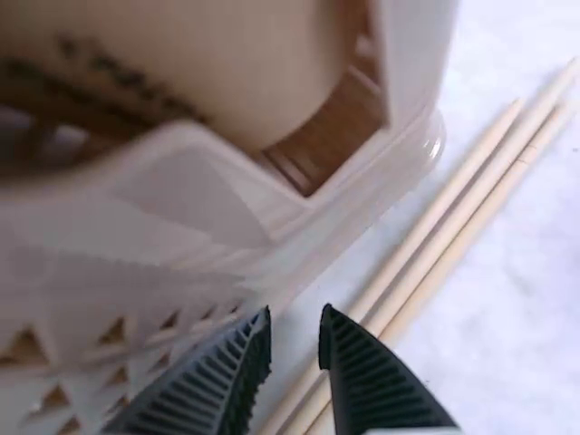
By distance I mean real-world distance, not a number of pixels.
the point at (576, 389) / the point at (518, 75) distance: 4.0 inches.
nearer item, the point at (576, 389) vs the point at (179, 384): The point at (179, 384).
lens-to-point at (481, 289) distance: 5.2 inches.
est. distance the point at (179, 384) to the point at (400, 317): 3.0 inches.
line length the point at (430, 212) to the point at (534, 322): 1.9 inches.
